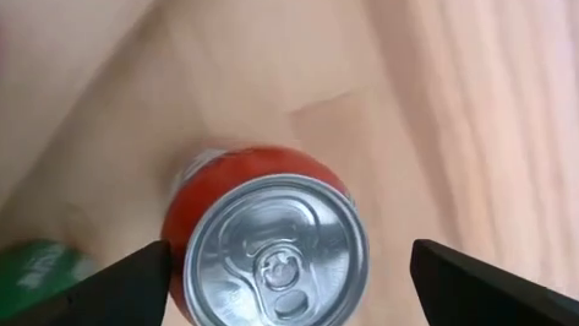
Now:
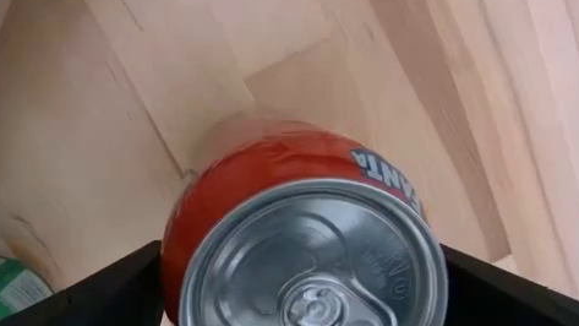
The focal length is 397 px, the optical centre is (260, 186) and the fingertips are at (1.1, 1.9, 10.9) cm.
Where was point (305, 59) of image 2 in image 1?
[334, 105]
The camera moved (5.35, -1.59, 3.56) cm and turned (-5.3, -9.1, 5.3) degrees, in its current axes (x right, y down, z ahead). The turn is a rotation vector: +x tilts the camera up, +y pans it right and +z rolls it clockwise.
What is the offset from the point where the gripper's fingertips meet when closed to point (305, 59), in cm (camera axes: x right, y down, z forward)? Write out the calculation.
Same point in image 1: (334, 105)
Lens distortion: small
Corrected for the turn = (334, 105) rotated by (5.3, 9.1, -5.3) degrees = (394, 51)
Disparity in x = 394 - 305 = 89 px
Pixels from centre = 394 - 260 = 134 px
Depth = (focal length * move right - pixels from centre * move ahead) / disparity = (397 * 5.35 - 134 * 3.56) / 89 = (2123.95 - 477.04) / 89 = 1646.91 / 89 = 18.5 cm
Right of the camera = (x - centre x) * depth / focal length = (305 - 260) * 18.5 / 397 = 2.1 cm
Down from the camera = (y - centre y) * depth / focal length = (59 - 186) * 18.5 / 397 = -5.9 cm
Offset = (right, down, depth) - fingertips = (2.1, -5.9, 18.5) - (1.1, 1.9, 10.9) = (1.0, -7.8, 7.6) cm
Between the fingers? no
